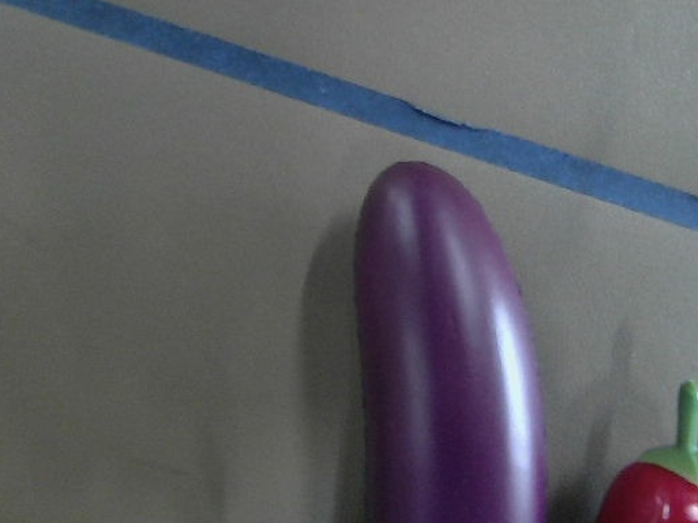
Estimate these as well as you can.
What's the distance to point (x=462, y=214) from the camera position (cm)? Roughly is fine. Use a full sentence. Looking through the camera, point (x=462, y=214) is about 16 cm away.
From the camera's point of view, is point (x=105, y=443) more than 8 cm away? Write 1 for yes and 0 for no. 1
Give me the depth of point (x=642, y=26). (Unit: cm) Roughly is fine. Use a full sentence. Point (x=642, y=26) lies at roughly 19 cm from the camera.
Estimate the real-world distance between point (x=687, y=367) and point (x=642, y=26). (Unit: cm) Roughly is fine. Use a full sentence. Point (x=687, y=367) and point (x=642, y=26) are 10 cm apart.
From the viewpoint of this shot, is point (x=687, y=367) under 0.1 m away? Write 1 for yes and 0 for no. 0
